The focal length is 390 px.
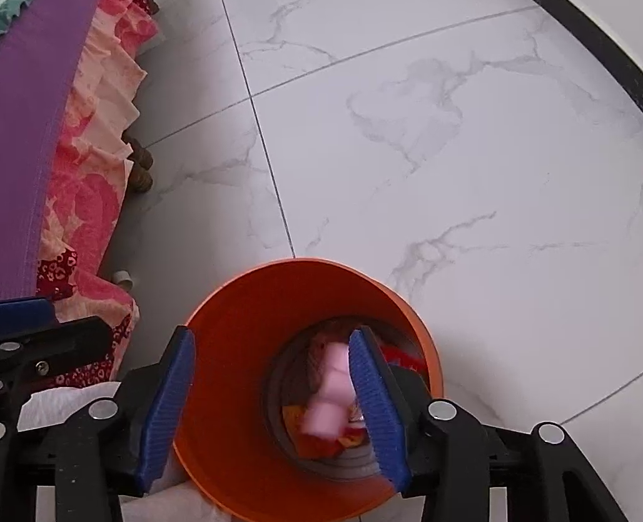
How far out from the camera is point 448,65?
70.3cm

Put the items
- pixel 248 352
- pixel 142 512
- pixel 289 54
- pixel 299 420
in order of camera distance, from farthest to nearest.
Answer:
pixel 289 54, pixel 299 420, pixel 248 352, pixel 142 512

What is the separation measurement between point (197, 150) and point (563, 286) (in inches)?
29.40

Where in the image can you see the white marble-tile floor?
(456, 117)

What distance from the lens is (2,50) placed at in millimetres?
314

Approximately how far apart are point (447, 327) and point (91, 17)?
0.85m

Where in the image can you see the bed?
(6, 85)

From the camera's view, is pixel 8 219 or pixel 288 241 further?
pixel 288 241

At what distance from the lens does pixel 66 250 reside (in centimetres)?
36.9

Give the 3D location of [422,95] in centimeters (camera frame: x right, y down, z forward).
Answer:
(20.6, -31.8, 69.0)

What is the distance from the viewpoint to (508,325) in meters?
0.52

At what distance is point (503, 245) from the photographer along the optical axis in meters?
0.56

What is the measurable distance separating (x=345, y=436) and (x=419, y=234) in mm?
322

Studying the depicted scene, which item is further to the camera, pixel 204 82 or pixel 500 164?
pixel 204 82

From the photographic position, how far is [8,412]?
0.07 m

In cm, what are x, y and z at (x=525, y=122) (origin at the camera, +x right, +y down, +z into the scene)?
(39.2, -24.9, 61.9)

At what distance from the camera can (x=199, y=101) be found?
2.752 ft

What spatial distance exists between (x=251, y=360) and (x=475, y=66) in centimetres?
70.2

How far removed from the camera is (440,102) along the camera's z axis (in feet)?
2.21
